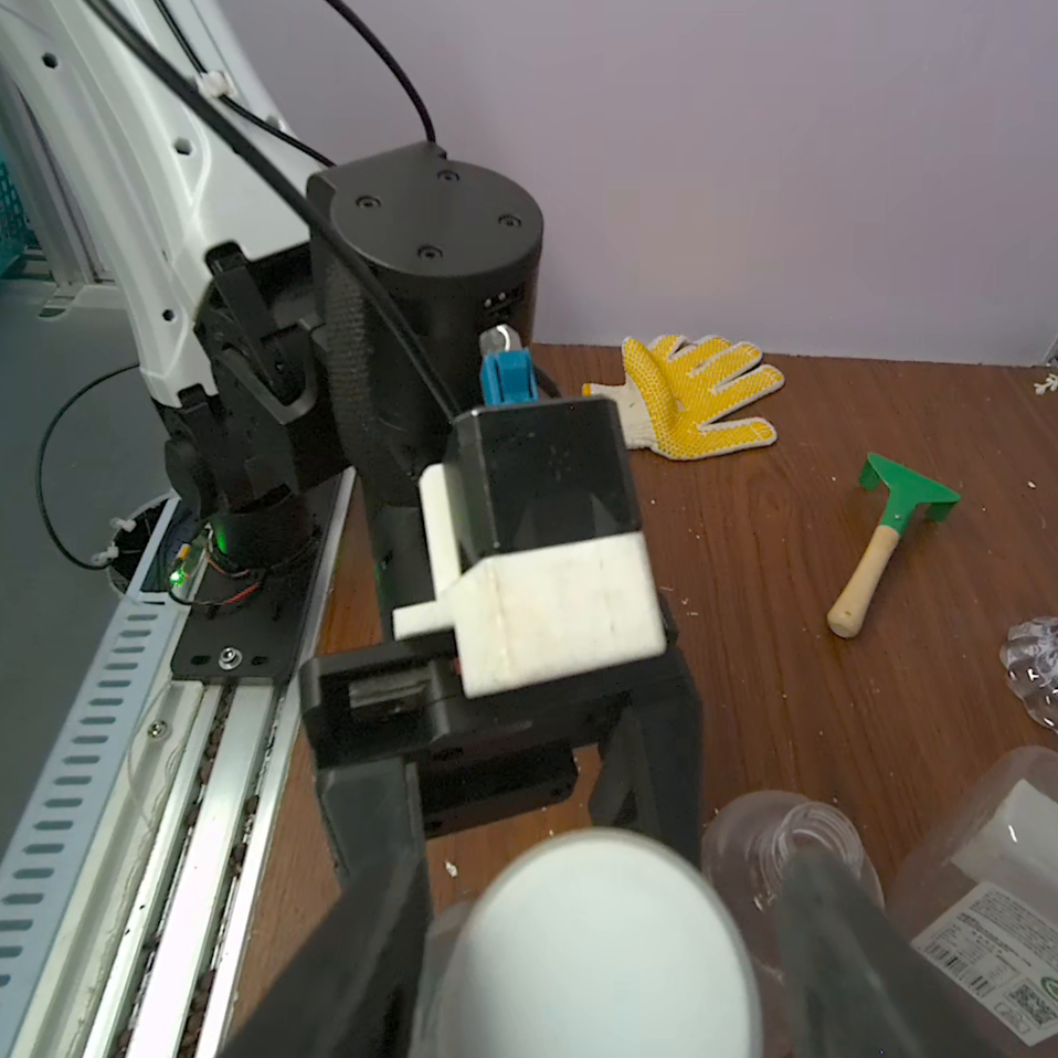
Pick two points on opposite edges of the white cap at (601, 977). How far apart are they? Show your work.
Physical span ≈ 3.7 cm
Opposite edges: (443, 977), (751, 977)
Apparent span = 751 − 443 = 308 px
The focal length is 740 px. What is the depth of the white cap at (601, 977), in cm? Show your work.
Depth = focal length × physical span ÷ apparent span = 740 × 3.7 ÷ 308 = 8.9 cm
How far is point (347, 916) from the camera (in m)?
0.077
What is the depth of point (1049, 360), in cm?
79.0
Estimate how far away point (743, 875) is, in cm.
26.7
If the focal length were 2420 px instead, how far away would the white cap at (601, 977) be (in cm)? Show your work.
Depth = focal length × physical span ÷ apparent span = 2420 × 3.7 ÷ 308 = 29.1 cm
